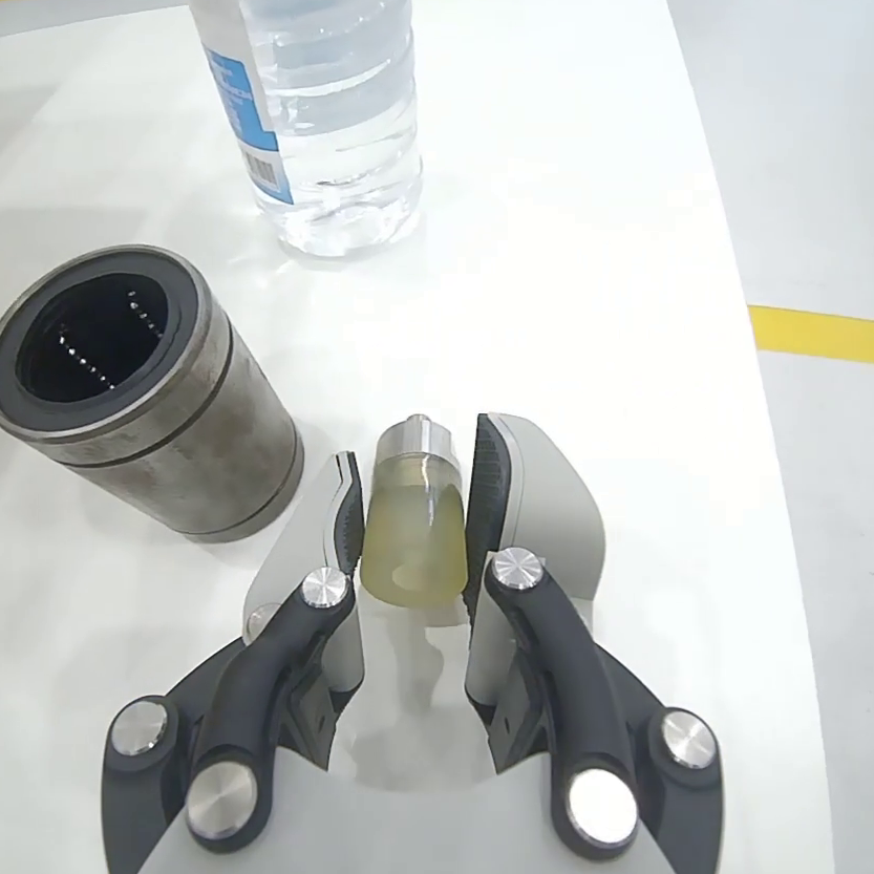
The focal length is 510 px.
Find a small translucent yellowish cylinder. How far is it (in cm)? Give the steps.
Position in the image: (412, 544)
Endpoints: (368, 512), (464, 512)
Apparent size = 464 - 368 = 96 px
True size ≈ 2.1 cm
Depth = focal length * true size / apparent size = 510 * 2.1 / 96 = 11.2 cm
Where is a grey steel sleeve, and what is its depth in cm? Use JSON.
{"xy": [172, 406], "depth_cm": 10.9}
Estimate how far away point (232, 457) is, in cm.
13.3
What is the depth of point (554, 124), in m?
0.238
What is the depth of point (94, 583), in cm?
15.7
